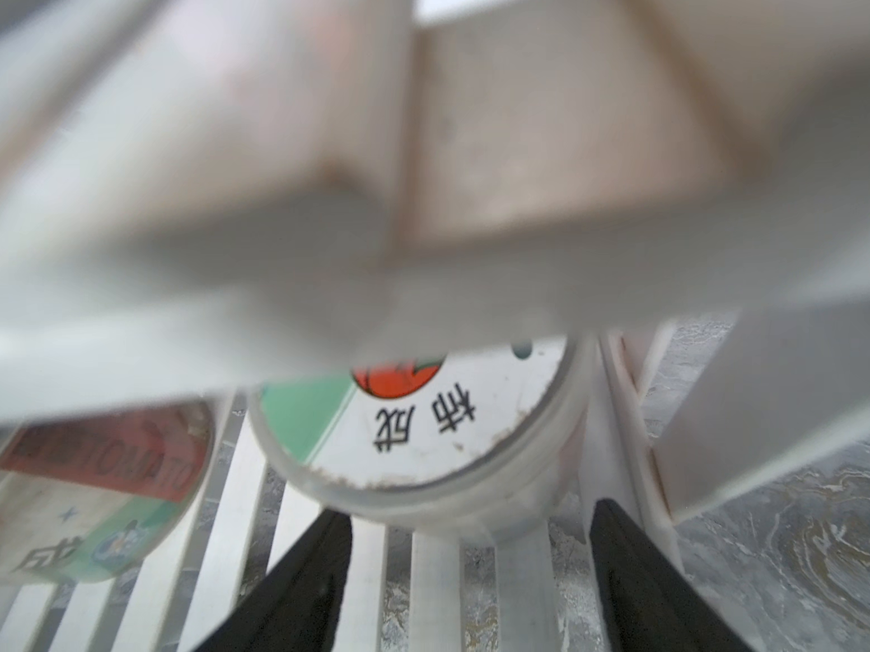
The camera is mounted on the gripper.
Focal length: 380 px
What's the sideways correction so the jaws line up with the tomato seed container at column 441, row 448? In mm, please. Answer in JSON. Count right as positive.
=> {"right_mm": -6}
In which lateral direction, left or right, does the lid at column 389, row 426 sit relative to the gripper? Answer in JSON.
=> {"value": "left"}
